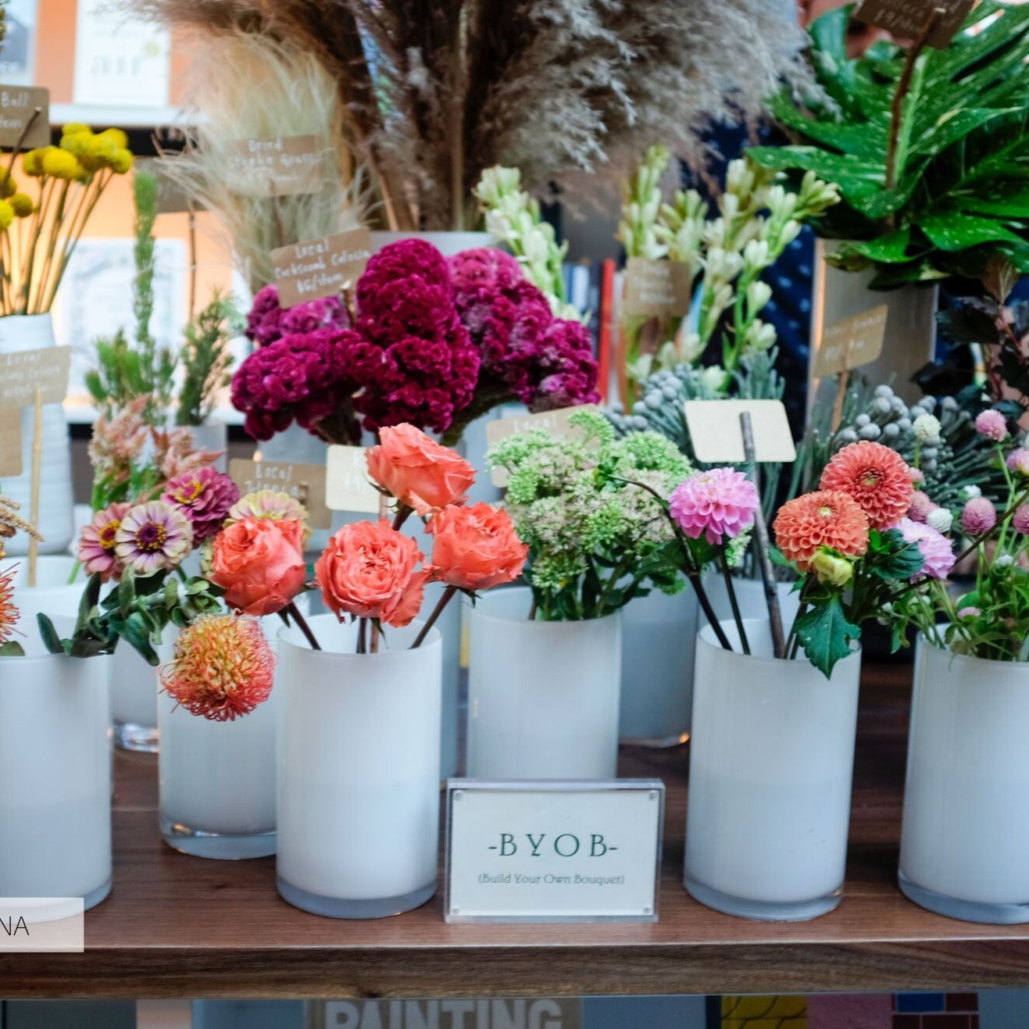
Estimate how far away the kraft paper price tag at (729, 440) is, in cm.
89.6
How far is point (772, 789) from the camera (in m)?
0.809
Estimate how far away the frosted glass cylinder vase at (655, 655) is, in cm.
111.0
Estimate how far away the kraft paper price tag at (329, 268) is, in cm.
105.6
